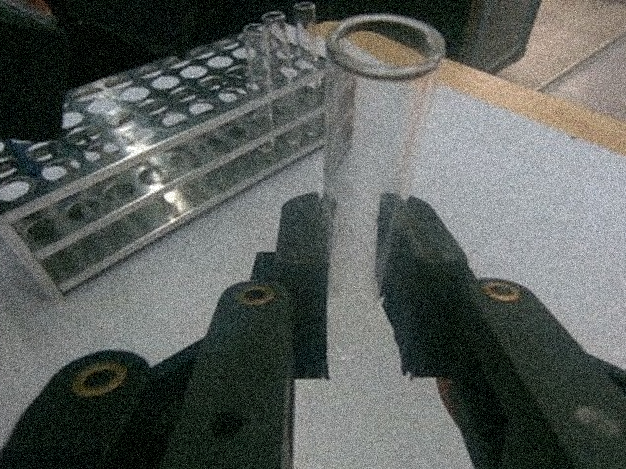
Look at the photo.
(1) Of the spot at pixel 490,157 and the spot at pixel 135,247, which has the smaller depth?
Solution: the spot at pixel 135,247
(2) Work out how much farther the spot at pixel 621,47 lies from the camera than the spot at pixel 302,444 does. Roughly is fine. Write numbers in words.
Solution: one hundred ninety-five centimetres
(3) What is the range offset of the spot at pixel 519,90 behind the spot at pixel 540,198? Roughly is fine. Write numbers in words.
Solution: sixteen centimetres
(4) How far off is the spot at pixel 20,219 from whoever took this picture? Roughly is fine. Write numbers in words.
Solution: twenty-four centimetres
